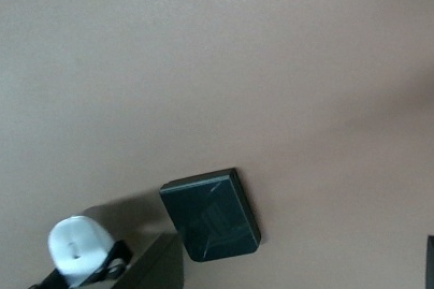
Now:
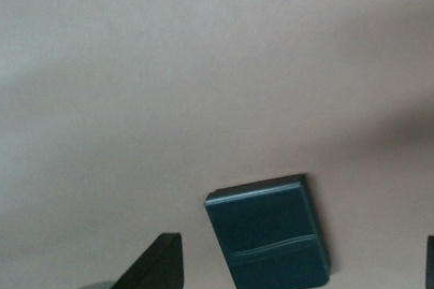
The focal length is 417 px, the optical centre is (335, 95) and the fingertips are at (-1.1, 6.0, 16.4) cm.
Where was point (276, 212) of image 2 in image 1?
[214, 198]
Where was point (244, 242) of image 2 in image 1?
[191, 220]
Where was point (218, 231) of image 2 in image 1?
[171, 213]
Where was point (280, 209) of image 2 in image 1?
[217, 196]
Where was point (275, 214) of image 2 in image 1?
[213, 199]
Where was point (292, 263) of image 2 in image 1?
[229, 236]
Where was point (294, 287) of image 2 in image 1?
[232, 254]
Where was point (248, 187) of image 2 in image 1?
[193, 179]
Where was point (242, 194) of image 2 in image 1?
[188, 184]
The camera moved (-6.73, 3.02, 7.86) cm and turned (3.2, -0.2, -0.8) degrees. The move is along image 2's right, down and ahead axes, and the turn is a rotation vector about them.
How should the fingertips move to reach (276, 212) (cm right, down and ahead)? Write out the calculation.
Match in image 1: (214, 198)
Lens distortion: small
With the camera's turn undone = (214, 198) rotated by (-3.2, 0.2, 0.8) degrees = (212, 221)
Disparity in x = 212 − 276 = -64 px
Pixels from centre = 212 − 335 = -123 px
Depth = (focal length × move right − pixels from centre × move ahead) ÷ disparity = (417 × (-6.73) − (-123) × 7.86) ÷ (-64) = (-2806.41 − (-966.78)) ÷ (-64) = -1839.63 ÷ (-64) = 28.7 cm
Right of the camera = (x − centre x) × depth ÷ focal length = (276 − 335) × 28.7 ÷ 417 = -4.1 cm
Down from the camera = (y − centre y) × depth ÷ focal length = (212 − 95) × 28.7 ÷ 417 = 8.1 cm
From the fingertips = (right, down, depth) − fingertips = (-4.1, 8.1, 28.7) − (-1.1, 6.0, 16.4) = (-3.0, 2.1, 12.3) cm
Between the fingers? no
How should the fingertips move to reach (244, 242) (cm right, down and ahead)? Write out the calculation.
Match in image 1: (191, 220)
Lens distortion: small
With the camera's turn undone = (191, 220) rotated by (-3.2, 0.2, 0.8) degrees = (188, 244)
Disparity in x = 188 − 244 = -56 px
Pixels from centre = 188 − 335 = -147 px
Depth = (focal length × move right − pixels from centre × move ahead) ÷ disparity = (417 × (-6.73) − (-147) × 7.86) ÷ (-56) = (-2806.41 − (-1155.42)) ÷ (-56) = -1650.99 ÷ (-56) = 29.5 cm
Right of the camera = (x − centre x) × depth ÷ focal length = (244 − 335) × 29.5 ÷ 417 = -6.4 cm
Down from the camera = (y − centre y) × depth ÷ focal length = (242 − 95) × 29.5 ÷ 417 = 10.4 cm
From the fingertips = (right, down, depth) − fingertips = (-6.4, 10.4, 29.5) − (-1.1, 6.0, 16.4) = (-5.3, 4.4, 13.1) cm
Between the fingers? no
